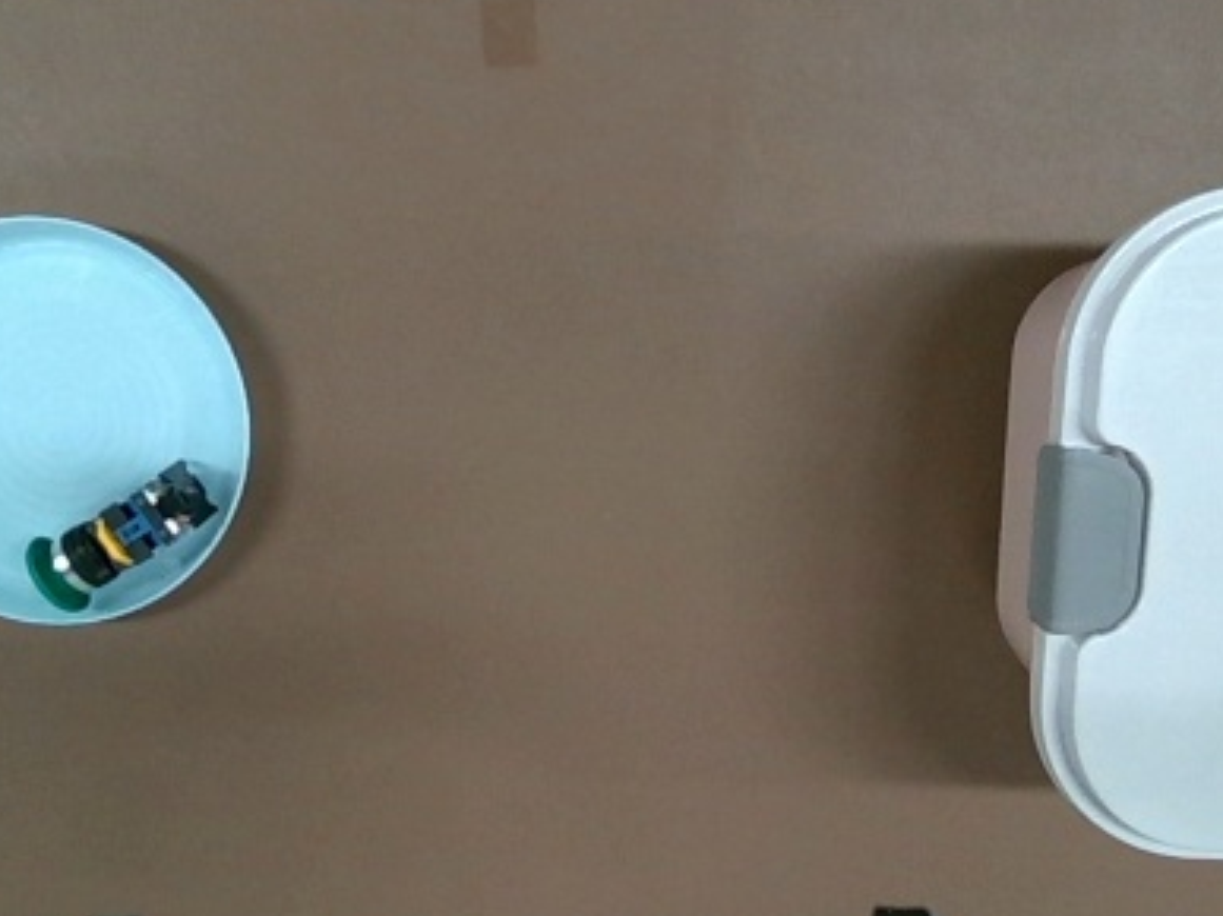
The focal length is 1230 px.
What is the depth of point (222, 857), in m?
0.60
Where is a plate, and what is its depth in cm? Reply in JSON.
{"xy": [33, 364], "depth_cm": 56.0}
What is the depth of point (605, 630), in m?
0.58
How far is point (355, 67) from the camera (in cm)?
53.9
